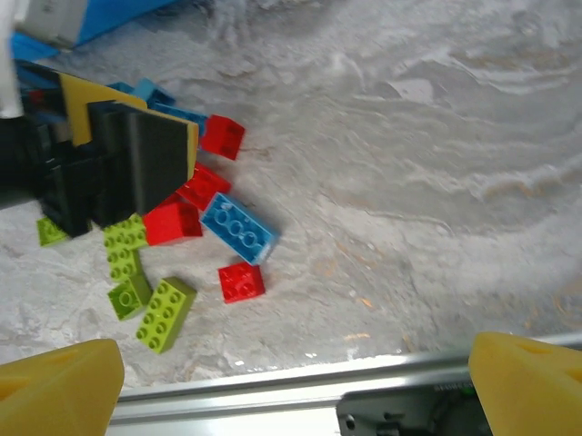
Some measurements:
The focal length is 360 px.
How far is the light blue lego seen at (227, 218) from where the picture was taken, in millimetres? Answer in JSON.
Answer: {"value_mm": 308}
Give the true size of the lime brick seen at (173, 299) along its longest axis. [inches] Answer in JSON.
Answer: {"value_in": 2.6}
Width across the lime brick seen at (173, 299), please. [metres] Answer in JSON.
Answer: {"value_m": 0.034}
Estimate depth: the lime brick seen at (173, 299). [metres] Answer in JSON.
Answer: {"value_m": 0.321}
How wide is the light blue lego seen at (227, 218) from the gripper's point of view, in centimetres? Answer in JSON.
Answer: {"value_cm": 3.6}
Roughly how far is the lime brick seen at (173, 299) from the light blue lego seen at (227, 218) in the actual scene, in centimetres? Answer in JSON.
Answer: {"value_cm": 9.1}
